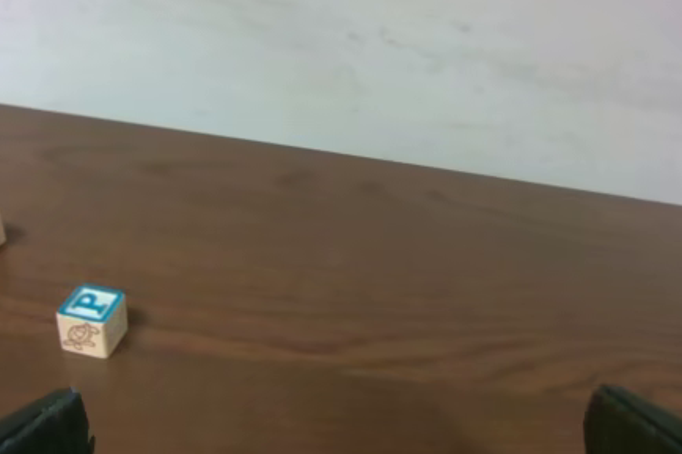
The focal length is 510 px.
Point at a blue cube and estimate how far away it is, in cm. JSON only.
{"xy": [91, 319], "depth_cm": 29.7}
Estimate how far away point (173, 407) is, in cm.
29.2
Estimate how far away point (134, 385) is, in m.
0.30
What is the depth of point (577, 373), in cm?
37.2
